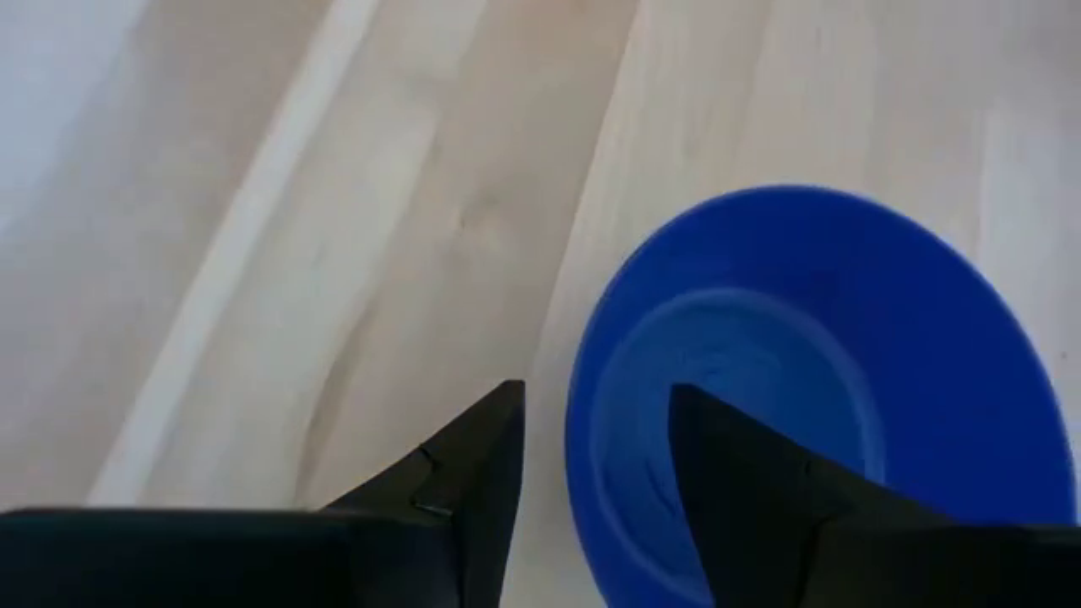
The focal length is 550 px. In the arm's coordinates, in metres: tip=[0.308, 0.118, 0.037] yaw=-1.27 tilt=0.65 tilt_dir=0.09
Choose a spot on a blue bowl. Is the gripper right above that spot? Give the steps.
Blue bowl: at (789, 301)
Spot straight below the gripper: (559, 420)
Gap right in the picture ≈ 0.068 m
Gap up in the picture ≈ 0.034 m
Picture right, in the arm's axes = (cos(yaw), sin(yaw)) = (cos(-1.27), sin(-1.27)) = (0.296, -0.955)
Picture up, in the arm's axes = (-sin(yaw), cos(yaw)) = (0.955, 0.296)
Move = gap right × picture right + gap up × picture up = 0.068 × (0.296, -0.955) + 0.034 × (0.955, 0.296) = (0.053, -0.055) m
Goal = tip + move = (0.308, 0.118) + (0.053, -0.055) = (0.361, 0.063) m
Distance to move = √(0.053² + (-0.055)²) = 0.076 m
Lined up (within 0.02 m)? 0.076 ≥ 0.02, so no
